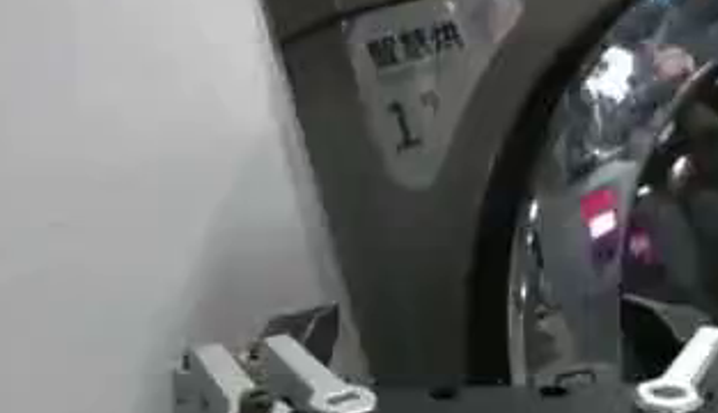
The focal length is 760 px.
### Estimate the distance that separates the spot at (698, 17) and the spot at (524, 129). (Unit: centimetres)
I get 15.6 cm.

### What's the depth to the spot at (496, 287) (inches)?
That's 19.7 in.

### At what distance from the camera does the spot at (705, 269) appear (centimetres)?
The depth is 54.0 cm.

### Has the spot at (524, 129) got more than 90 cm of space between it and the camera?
Nope.

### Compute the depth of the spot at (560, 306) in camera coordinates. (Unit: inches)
19.4 in or so.

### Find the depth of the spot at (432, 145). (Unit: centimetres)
Somewhere near 52.2 cm.

